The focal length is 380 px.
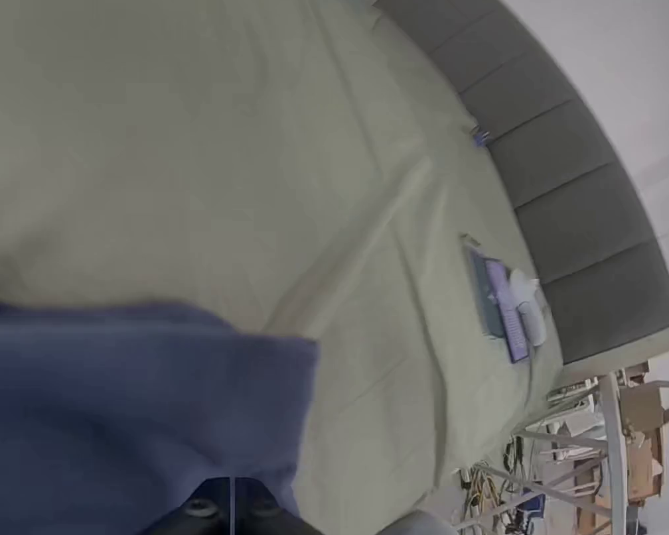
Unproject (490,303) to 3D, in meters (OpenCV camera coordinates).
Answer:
(0.209, 0.041, 0.484)

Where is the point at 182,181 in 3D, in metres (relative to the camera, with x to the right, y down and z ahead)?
(-0.100, -0.061, 0.238)

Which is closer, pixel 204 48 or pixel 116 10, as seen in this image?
pixel 116 10

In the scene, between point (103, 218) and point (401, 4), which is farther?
point (401, 4)

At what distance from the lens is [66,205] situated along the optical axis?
0.17 meters

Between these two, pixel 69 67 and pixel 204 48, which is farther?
pixel 204 48

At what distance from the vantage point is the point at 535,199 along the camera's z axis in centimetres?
74.6

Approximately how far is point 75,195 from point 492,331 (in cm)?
47.0

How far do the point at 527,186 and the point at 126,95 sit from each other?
773mm

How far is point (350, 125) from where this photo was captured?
18.28 inches

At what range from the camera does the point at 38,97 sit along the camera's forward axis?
176 millimetres

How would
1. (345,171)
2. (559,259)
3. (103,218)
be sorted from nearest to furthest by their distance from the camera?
(103,218) → (345,171) → (559,259)

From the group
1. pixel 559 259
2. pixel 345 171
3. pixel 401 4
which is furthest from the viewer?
pixel 401 4

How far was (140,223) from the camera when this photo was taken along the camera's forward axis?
0.656 feet

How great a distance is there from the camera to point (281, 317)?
0.26 meters

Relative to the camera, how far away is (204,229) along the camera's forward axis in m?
0.24

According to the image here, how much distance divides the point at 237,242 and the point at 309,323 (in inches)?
3.04

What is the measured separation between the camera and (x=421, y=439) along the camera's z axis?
306mm

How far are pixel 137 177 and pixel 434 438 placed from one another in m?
0.32

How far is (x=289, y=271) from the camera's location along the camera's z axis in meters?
0.28

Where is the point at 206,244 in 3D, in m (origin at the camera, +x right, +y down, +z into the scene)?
(-0.081, -0.016, 0.232)

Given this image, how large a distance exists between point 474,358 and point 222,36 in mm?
461

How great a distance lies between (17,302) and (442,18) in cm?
111.7
